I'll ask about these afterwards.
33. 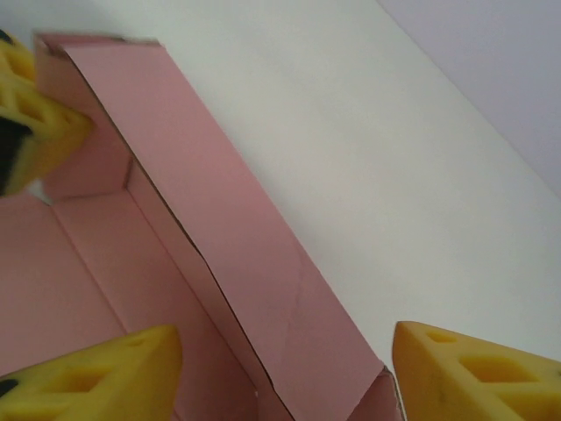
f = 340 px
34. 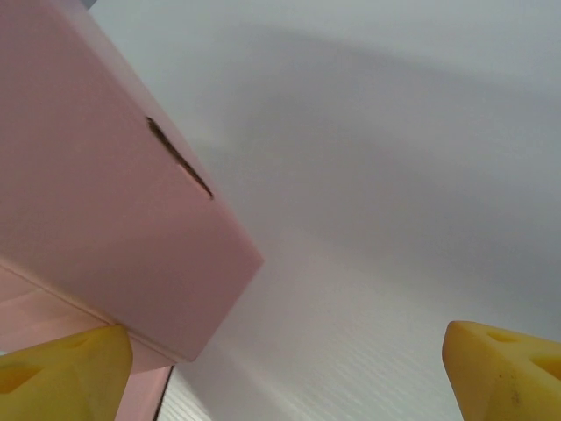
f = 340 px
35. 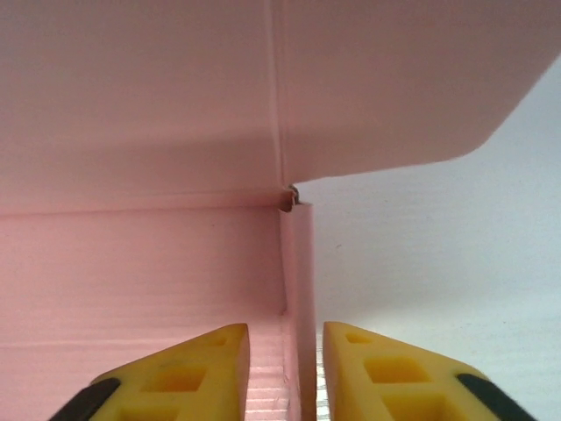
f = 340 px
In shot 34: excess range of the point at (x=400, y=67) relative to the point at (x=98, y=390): 23.5 cm
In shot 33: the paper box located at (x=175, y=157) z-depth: 11.1 cm
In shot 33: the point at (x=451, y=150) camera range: 43.2 cm
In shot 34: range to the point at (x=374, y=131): 29.6 cm
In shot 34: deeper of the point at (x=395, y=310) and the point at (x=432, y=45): The point at (x=432, y=45)
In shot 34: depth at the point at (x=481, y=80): 28.4 cm
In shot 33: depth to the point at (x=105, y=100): 10.5 cm
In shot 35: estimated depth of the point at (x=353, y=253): 11.5 cm
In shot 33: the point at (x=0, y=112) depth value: 11.2 cm
